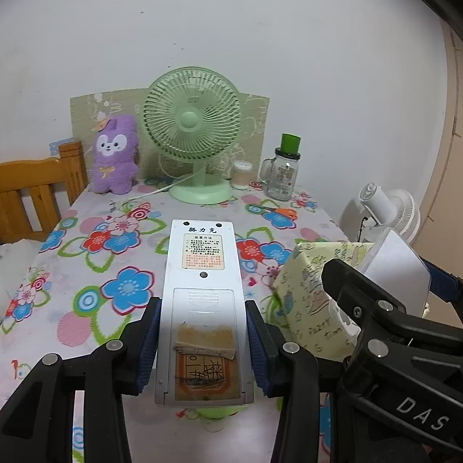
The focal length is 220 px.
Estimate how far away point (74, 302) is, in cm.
29.2
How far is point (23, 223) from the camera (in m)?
0.665
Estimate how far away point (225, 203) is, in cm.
55.5
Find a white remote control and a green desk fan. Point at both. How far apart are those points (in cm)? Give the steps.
White remote control: pixel (203, 283), depth ≈ 11.8 cm
Green desk fan: pixel (195, 139), depth ≈ 41.1 cm
Offset across the image ≈ 23.7 cm
Depth offset = 41.1 - 11.8 = 29.3 cm
Straight-line distance = √(offset across the image² + depth offset²) = √(23.7² + 29.3²) = 37.7 cm
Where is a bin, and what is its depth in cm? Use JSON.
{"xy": [303, 301], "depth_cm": 24.2}
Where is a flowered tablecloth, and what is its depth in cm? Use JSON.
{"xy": [126, 247], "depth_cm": 40.1}
